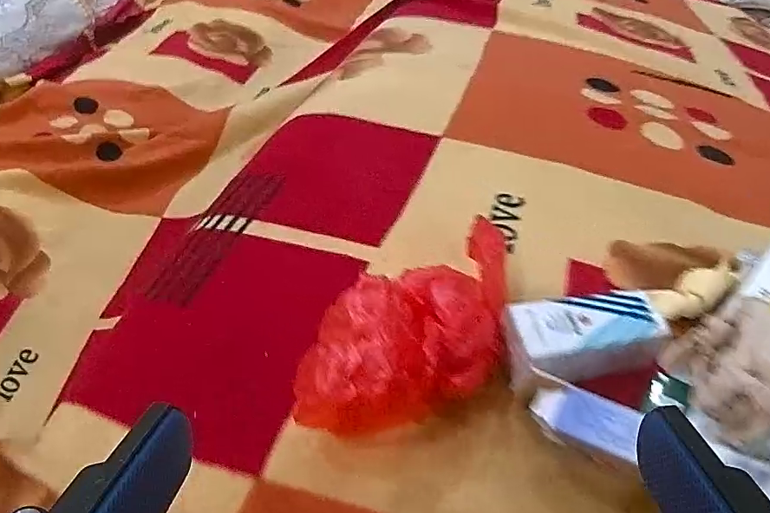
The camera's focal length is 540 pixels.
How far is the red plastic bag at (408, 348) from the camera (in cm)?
20.0
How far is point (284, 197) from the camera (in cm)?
31.1
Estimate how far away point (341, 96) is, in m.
0.41
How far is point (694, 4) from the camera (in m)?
0.83
